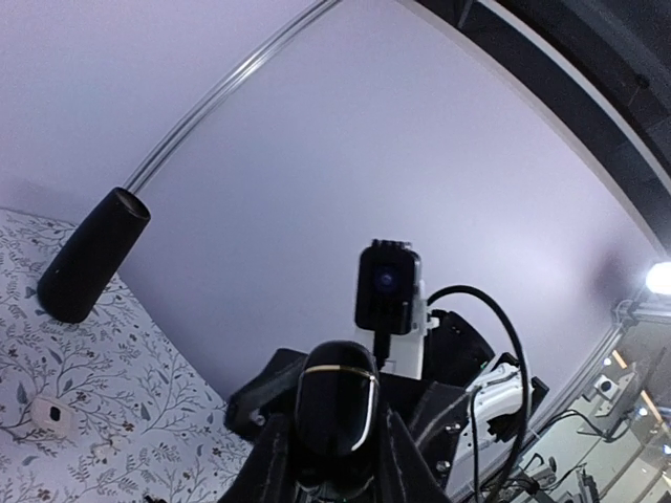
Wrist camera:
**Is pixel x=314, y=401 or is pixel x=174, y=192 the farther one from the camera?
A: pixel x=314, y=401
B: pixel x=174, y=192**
B: pixel x=174, y=192

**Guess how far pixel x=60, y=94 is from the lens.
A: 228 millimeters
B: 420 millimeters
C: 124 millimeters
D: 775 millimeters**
B: 420 millimeters

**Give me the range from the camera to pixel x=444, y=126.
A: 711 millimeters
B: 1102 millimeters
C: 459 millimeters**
A: 711 millimeters

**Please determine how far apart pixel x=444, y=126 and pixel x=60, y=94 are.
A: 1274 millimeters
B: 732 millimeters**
B: 732 millimeters

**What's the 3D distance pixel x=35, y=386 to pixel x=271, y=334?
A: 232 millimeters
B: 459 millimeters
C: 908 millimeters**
B: 459 millimeters

